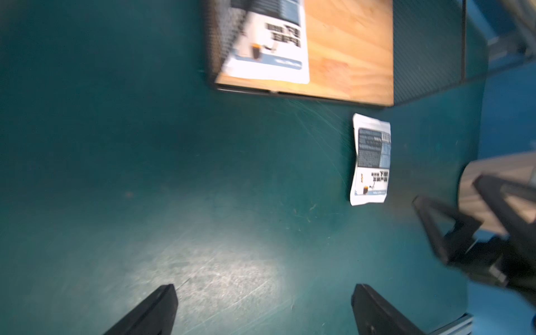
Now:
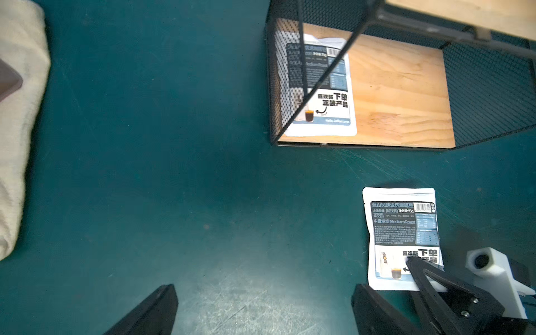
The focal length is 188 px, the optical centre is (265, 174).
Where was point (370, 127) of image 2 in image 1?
[322, 76]
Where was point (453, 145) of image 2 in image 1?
[392, 102]
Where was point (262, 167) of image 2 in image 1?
[200, 118]
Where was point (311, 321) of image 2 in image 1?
[261, 279]
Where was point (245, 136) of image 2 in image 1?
[174, 75]
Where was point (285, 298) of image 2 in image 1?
[234, 262]
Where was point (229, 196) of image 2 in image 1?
[157, 155]
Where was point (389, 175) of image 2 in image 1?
[337, 130]
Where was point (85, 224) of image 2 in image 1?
out of view
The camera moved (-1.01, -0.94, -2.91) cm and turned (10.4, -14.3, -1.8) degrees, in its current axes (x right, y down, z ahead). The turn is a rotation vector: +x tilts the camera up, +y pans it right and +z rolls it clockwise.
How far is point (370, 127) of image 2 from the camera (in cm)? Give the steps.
Match in image 1: (322, 76)
Lens distortion: small, but non-square pixels can throw off triangulation
Depth by eye ≈ 24.8 cm
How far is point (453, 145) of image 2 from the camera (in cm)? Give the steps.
Match in image 1: (392, 102)
Lens distortion: small
Without the rotation = (392, 102) rotated by (-10.4, 14.3, 1.8) degrees = (467, 132)
Parallax in x = 467 − 453 = 14 px
Pixels from centre = 467 − 265 = 202 px
Depth = (focal length × move right − pixels from centre × move ahead) / parallax = (188 × (-1.01) − 202 × (-2.91)) / 14 = (-189.88 − (-587.82)) / 14 = 397.94 / 14 = 28.4 cm
